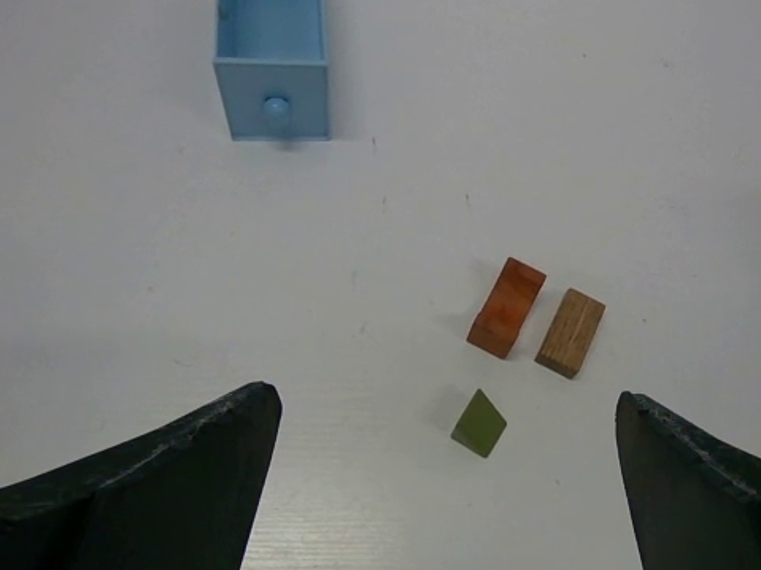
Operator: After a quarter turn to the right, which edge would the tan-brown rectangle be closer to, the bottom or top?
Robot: bottom
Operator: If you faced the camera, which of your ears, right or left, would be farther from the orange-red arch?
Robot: right
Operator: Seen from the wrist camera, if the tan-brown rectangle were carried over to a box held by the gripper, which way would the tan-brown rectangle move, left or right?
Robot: left
